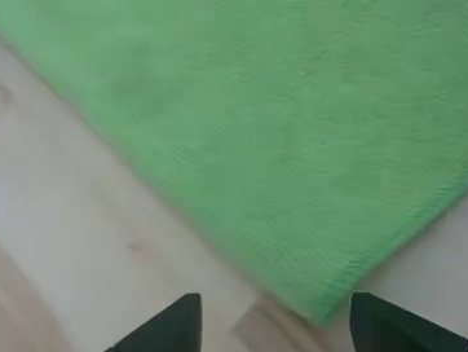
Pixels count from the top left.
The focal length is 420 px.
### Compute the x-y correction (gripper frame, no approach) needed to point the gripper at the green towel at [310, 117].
16 millimeters to the right, 42 millimeters up.

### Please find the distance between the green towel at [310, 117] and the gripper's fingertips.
75 millimeters.

